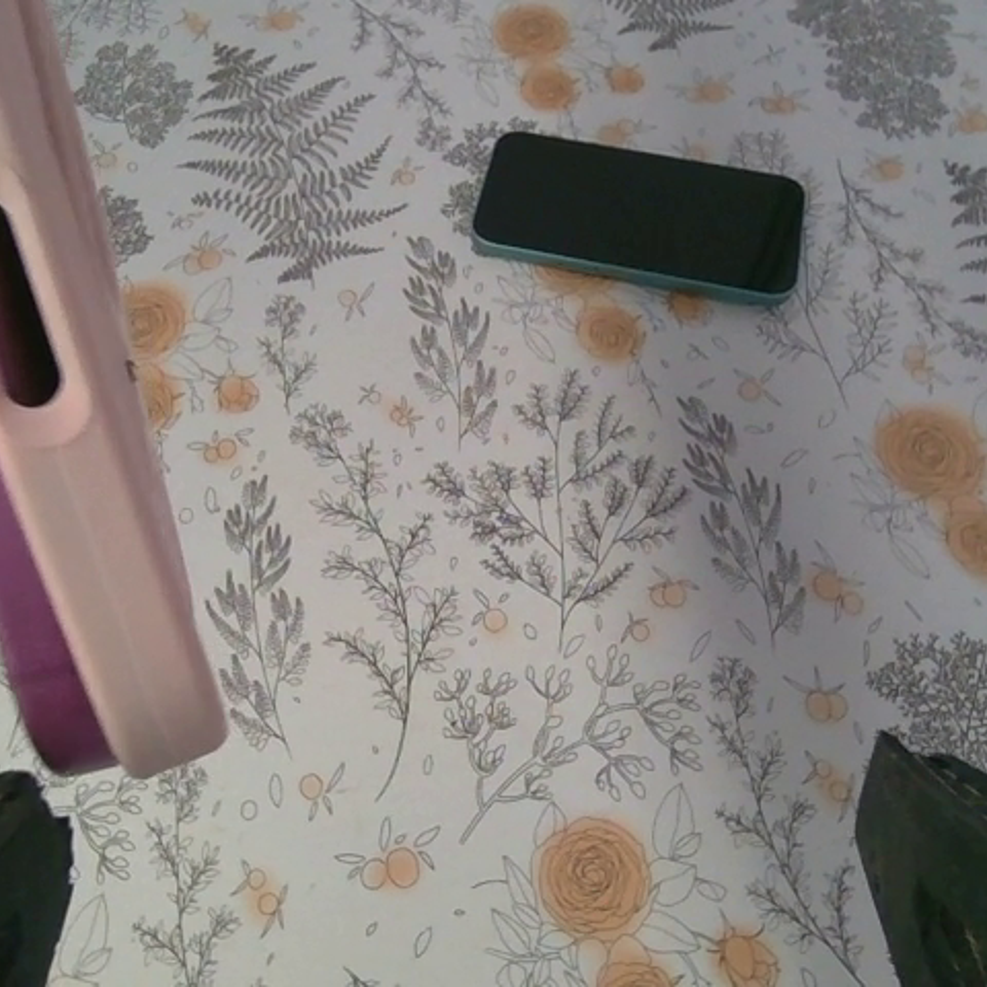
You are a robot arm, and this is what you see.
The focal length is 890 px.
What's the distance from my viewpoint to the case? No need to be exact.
Approximately 8 cm.

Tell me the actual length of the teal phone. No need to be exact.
Approximately 15 cm.

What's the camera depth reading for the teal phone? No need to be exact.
Approximately 40 cm.

